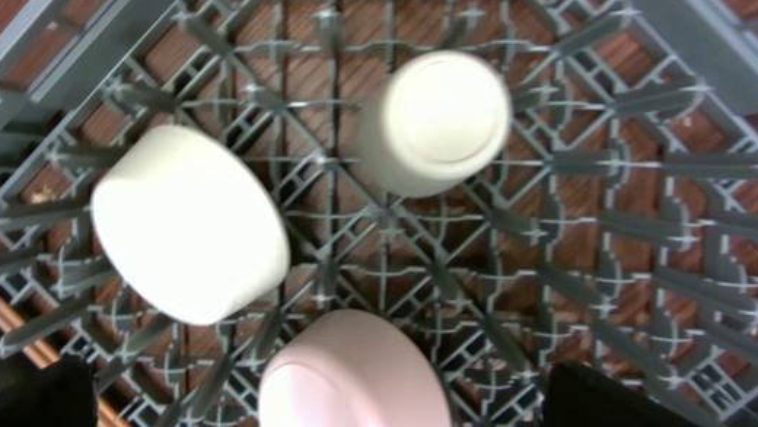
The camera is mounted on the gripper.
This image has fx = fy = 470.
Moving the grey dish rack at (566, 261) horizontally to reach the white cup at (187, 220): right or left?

Left.

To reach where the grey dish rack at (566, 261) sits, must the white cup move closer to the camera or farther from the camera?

Farther.

